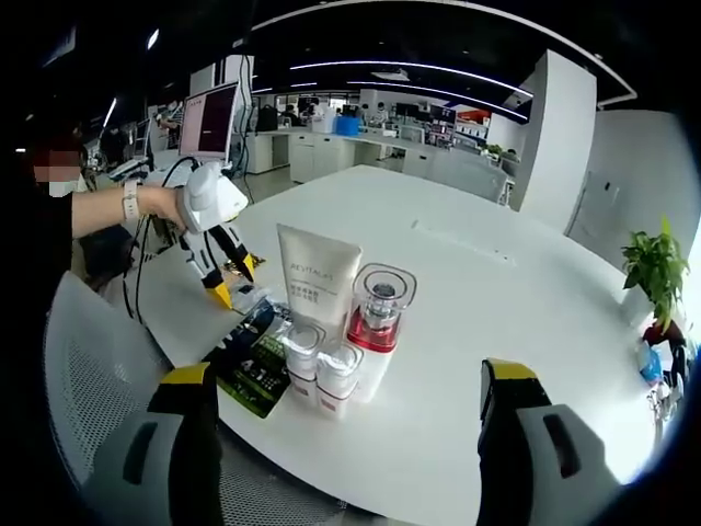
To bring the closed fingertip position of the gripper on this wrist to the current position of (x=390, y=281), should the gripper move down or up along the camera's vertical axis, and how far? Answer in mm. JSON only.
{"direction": "up", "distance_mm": 43}

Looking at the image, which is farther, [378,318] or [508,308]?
[508,308]

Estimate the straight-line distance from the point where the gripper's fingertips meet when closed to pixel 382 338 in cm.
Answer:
2.4

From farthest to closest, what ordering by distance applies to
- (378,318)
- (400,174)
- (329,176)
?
(400,174) → (329,176) → (378,318)

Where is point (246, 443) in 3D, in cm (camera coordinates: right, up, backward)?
(-10.5, -18.6, -16.6)

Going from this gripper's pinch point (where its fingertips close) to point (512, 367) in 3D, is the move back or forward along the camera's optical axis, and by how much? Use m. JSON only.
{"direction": "back", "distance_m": 0.048}

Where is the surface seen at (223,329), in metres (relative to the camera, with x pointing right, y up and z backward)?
(-0.175, -0.094, -0.282)

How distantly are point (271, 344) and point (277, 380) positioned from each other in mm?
53

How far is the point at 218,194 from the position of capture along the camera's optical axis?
225mm

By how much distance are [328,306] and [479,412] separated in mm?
233

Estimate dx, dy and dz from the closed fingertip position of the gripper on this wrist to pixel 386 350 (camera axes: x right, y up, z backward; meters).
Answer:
(0.014, -0.005, -0.022)

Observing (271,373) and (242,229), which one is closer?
(271,373)

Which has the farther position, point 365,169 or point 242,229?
point 365,169

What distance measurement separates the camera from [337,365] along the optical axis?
14.1cm

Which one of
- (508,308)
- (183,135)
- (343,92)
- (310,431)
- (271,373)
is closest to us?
(310,431)

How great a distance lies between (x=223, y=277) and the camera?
36.8cm

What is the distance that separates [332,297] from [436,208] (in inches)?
26.50

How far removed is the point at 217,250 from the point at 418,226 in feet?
1.618

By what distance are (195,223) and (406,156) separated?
235.4 cm

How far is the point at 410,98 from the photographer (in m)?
4.333

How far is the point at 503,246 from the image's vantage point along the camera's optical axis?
0.558 m

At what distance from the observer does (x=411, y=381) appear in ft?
0.803

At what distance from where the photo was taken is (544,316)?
33.7 centimetres

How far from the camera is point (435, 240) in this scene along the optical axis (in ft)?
1.763

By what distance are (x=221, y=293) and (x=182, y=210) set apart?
127 millimetres

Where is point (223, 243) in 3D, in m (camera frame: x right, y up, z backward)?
(-0.191, 0.028, -0.317)

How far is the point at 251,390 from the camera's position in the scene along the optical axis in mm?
216
